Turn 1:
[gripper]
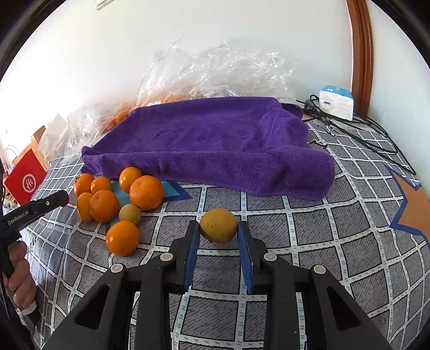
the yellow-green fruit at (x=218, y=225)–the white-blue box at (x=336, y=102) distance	38.2 centimeters.
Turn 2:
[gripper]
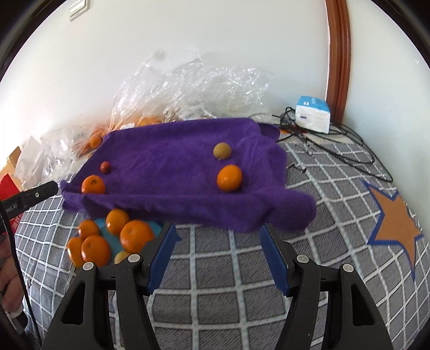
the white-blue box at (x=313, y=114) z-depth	31.8 centimeters.
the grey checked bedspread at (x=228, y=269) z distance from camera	14.7 centimeters.
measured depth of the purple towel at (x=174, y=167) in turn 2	26.2 centimeters.
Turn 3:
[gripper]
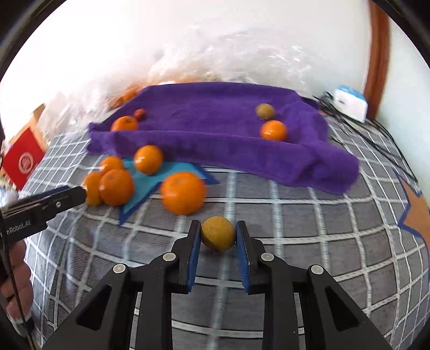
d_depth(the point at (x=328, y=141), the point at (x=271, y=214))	6.3 centimeters.
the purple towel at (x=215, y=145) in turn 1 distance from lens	23.4 centimeters.
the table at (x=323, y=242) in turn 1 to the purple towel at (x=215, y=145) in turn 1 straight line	18.4 centimeters.
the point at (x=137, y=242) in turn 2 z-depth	15.1 centimeters.
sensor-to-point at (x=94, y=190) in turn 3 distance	14.7 centimeters.
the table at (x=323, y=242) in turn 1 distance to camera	11.6 centimeters.
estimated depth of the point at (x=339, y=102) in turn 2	39.4 centimeters.
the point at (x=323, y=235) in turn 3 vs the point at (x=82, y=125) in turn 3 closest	The point at (x=323, y=235) in turn 3.
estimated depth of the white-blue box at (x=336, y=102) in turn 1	27.4 centimeters.
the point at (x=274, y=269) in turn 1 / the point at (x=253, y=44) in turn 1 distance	51.0 centimeters.
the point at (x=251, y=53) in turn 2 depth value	35.2 centimeters.
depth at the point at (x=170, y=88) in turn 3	31.9 centimeters.
